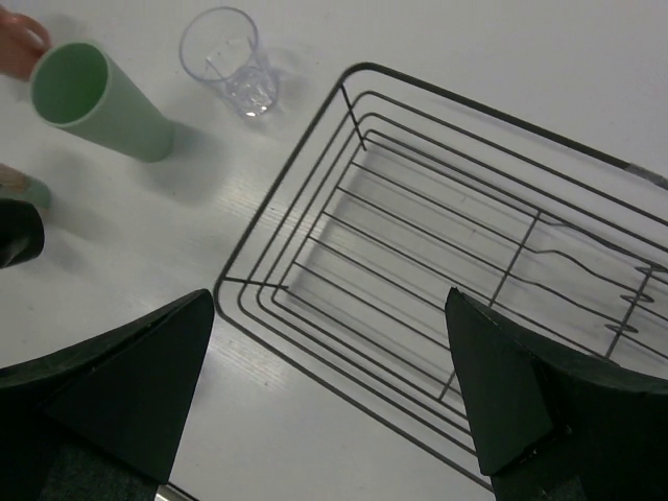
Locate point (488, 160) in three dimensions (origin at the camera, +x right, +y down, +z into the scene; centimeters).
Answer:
(15.5, -9.3, 43.2)

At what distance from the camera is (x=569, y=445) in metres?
0.069

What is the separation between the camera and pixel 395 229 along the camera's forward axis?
0.436 m

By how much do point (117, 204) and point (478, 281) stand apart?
429 mm

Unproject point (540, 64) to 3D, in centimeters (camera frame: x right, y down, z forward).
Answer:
(21.5, -20.0, 44.1)

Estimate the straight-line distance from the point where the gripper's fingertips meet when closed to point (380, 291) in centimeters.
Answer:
28.3

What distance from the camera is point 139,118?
0.425 metres

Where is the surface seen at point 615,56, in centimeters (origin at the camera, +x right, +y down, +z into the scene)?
(28.9, -20.3, 42.9)

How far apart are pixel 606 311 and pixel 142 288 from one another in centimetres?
49.2

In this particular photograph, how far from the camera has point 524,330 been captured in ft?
0.345

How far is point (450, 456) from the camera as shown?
0.391 metres

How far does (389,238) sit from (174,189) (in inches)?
10.30

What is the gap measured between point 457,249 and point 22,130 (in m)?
0.577

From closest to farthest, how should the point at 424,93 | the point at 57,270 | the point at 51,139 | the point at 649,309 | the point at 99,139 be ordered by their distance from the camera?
the point at 649,309 < the point at 99,139 < the point at 424,93 < the point at 57,270 < the point at 51,139

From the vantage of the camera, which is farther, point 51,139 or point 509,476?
point 51,139

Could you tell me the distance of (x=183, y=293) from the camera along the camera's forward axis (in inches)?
18.24

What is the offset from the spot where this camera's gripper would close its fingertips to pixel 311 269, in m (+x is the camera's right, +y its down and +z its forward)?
(-0.027, 0.004, 0.294)

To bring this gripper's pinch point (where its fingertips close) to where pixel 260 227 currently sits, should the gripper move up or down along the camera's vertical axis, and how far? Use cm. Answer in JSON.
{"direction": "up", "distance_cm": 4.3}

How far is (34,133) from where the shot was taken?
0.535 m

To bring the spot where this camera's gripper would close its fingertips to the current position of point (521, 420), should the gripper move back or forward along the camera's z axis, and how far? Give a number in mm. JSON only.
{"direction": "back", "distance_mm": 62}

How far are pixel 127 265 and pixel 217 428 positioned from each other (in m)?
0.214

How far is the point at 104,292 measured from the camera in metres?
0.480

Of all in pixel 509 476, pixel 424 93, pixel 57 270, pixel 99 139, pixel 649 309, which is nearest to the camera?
pixel 509 476

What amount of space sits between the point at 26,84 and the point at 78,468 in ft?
2.166

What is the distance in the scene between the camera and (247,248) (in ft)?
1.507

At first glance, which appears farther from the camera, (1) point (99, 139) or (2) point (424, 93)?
(2) point (424, 93)
